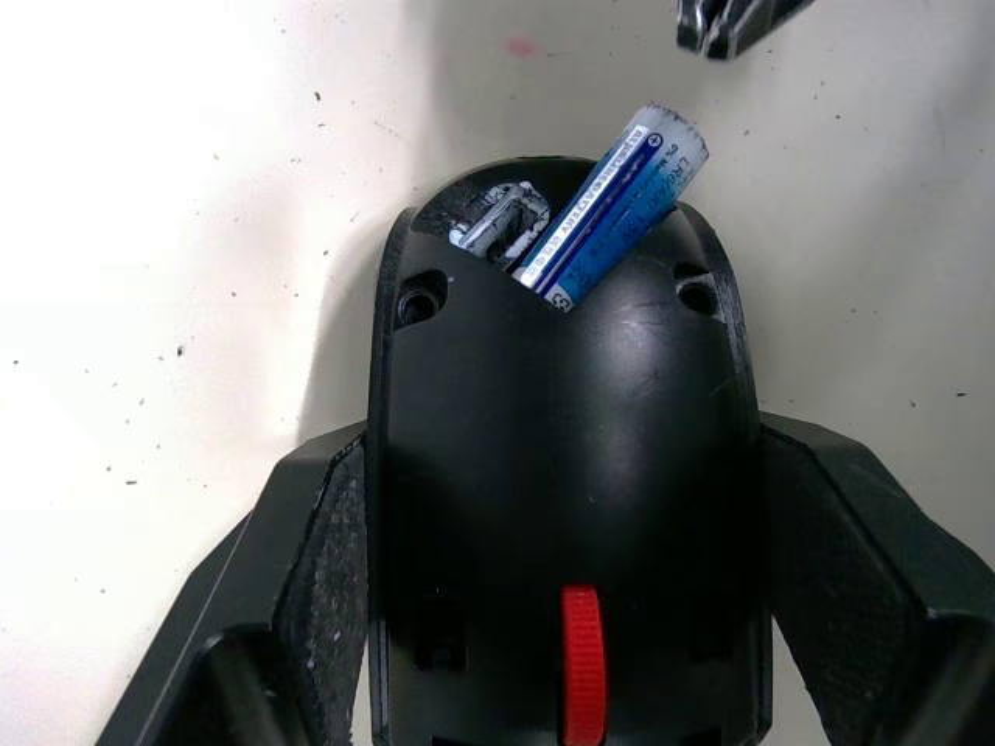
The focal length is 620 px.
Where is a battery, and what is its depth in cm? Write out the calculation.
Pixel: (610, 205)
Edges: (583, 185), (645, 233)
Span in pixels = √((645 − 583)² + (233 − 185)²) = 78 px
Physical span ≈ 1.2 cm
Distance from the camera = focal length × physical span / span in pixels = 620 × 1.2 / 78 = 9.5 cm
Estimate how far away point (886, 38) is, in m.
0.13
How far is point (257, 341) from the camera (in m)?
0.11
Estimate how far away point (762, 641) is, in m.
0.08
